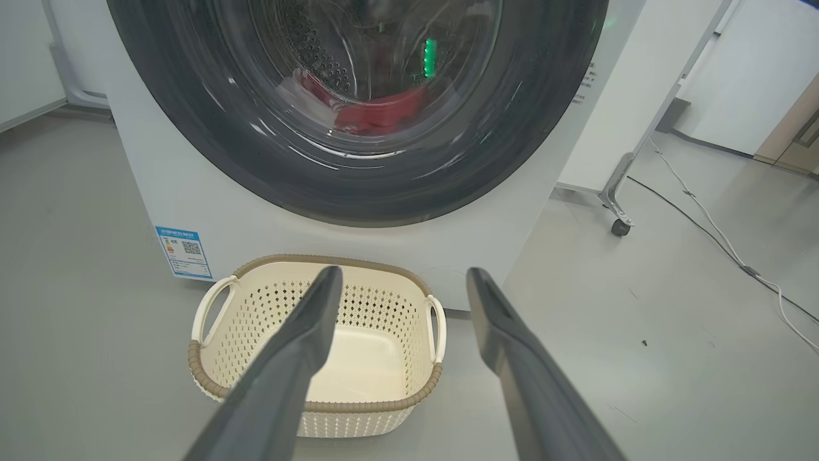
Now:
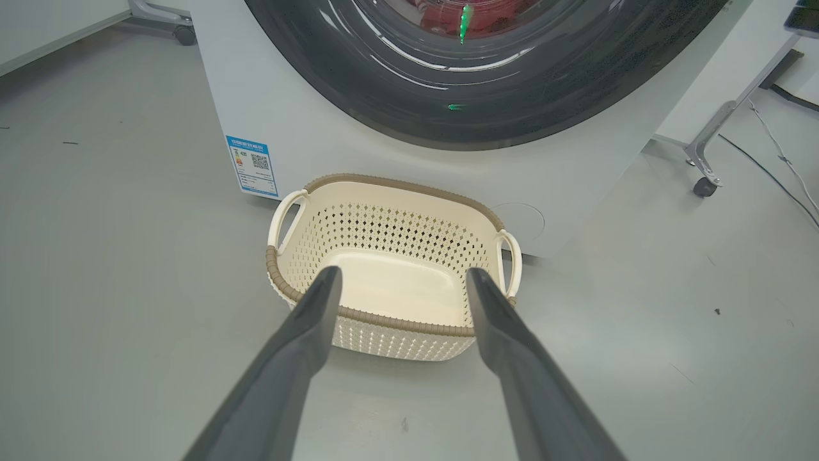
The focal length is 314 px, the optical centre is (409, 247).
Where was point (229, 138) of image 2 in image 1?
[158, 228]
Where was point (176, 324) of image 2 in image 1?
[98, 430]
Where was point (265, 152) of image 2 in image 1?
[196, 239]
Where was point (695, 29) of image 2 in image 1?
[552, 123]
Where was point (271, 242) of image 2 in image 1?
[195, 336]
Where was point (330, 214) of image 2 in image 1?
[264, 294]
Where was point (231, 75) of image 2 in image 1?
[157, 172]
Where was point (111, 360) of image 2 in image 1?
out of view
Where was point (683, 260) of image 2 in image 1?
[608, 298]
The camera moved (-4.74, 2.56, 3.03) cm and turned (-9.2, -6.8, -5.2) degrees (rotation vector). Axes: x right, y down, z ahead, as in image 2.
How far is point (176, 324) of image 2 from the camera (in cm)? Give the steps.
Match in image 1: (98, 430)
Lens distortion: too large to triangulate
Depth ~ 42.2 cm
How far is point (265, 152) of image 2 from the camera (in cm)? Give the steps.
Match in image 1: (196, 239)
Lens distortion: small
Corrected for the turn = (196, 239) rotated by (9.2, 6.8, 5.2) degrees = (247, 173)
Parallax in y = 173 - 152 = 21 px
Pixels from centre = 173 - 247 = -74 px
Depth = (focal length * move down - pixels from centre * move ahead) / parallax = (314 * 2.56 - (-74) * 3.03) / 21 = (803.84 - (-224.22)) / 21 = 1028.06 / 21 = 49.0 cm
